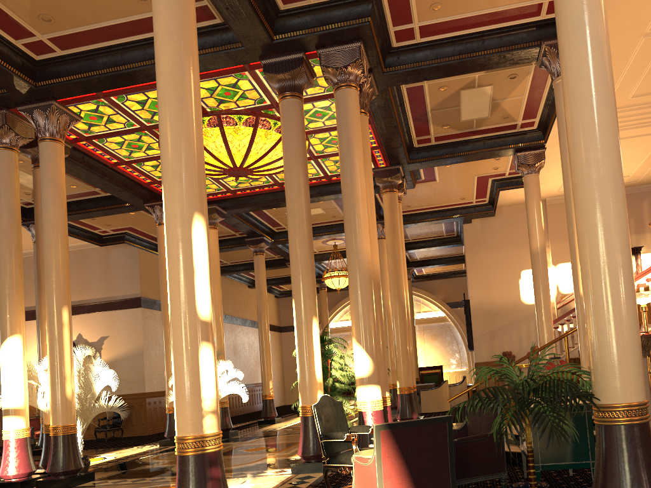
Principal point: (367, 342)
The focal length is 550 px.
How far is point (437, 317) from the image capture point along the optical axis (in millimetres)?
29108

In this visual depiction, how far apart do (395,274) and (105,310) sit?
34.0 feet

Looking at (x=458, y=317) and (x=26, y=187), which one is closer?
(x=26, y=187)

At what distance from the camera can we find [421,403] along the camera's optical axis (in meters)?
15.9

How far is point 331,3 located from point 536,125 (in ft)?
19.6

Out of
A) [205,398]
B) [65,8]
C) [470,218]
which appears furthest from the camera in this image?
[470,218]

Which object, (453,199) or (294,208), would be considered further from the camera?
(453,199)

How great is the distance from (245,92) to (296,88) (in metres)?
1.78

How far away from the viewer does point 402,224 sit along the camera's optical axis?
43.9ft

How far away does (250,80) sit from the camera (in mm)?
8937

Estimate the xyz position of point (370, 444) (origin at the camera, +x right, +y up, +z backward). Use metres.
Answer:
(0.04, -1.38, -7.45)

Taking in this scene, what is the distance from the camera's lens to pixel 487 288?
17.9 meters

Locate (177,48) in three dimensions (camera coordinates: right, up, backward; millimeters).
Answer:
(-1596, 2393, -4499)

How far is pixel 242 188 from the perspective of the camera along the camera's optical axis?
13806 mm

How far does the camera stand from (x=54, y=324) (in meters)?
8.42

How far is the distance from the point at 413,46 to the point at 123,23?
4069 millimetres

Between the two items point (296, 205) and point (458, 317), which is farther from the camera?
point (458, 317)

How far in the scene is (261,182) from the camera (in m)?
13.5

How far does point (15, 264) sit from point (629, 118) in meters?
12.2

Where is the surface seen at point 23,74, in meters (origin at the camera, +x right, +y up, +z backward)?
(-4.98, 3.82, -7.87)

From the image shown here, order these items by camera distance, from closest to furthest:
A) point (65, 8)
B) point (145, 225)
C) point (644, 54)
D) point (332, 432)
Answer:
point (332, 432) < point (65, 8) < point (644, 54) < point (145, 225)

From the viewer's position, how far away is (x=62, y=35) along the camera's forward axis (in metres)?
7.47

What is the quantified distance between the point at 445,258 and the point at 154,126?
16.4 meters
